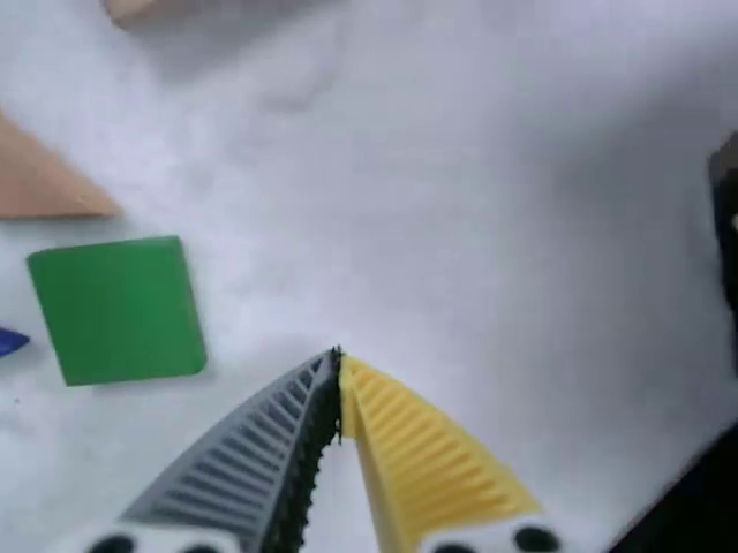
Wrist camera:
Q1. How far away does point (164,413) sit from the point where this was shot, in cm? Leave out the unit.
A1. 14.5

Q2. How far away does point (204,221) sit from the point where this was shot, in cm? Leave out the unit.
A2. 13.1

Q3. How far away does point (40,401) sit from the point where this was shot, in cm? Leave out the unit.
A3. 14.4

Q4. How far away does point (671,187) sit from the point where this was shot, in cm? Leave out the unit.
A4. 12.6

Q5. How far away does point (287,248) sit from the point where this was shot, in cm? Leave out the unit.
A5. 13.2

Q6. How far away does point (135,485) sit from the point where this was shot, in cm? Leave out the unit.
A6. 15.3

